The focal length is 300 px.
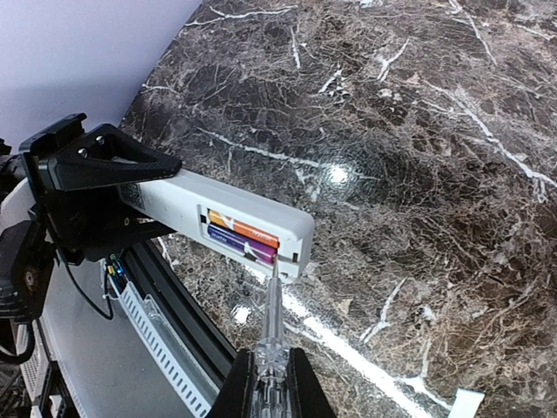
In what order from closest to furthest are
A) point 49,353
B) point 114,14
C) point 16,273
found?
point 16,273 < point 114,14 < point 49,353

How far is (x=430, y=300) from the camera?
0.749 ft

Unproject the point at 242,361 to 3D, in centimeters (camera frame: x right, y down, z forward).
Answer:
(-0.8, 4.6, 8.2)

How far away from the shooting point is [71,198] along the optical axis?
0.170 m

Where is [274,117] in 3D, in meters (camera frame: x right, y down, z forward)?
(0.006, -0.113, 0.358)

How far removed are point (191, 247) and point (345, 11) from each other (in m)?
0.384

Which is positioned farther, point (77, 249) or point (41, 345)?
point (41, 345)

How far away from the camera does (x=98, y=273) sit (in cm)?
49.8

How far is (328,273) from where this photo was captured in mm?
283

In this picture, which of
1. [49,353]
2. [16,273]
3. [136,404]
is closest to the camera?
[16,273]

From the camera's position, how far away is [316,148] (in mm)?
319

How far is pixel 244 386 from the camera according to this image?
69 millimetres

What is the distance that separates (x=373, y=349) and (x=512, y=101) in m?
0.278

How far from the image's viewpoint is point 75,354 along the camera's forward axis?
51.1 centimetres

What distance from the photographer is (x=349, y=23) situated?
32.9 cm

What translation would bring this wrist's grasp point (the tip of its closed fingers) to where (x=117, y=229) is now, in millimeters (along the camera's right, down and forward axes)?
(-108, -38, 99)

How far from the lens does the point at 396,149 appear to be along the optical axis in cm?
27.2

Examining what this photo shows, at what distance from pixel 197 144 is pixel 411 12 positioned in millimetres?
347

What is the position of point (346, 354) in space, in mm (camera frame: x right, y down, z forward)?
(73, 138, 255)

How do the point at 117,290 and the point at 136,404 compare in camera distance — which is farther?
the point at 117,290

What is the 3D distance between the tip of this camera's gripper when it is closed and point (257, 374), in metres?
0.013

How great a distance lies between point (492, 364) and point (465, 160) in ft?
0.611

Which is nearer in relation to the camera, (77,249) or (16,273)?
(16,273)

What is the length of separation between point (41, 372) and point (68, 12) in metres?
0.932

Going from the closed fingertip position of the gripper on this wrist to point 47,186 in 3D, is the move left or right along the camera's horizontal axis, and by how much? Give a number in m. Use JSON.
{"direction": "left", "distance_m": 0.139}

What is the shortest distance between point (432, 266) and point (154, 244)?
37.2 centimetres

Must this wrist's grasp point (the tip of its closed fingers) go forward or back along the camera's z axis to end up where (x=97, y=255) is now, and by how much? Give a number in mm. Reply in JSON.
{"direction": "forward", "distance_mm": 92}
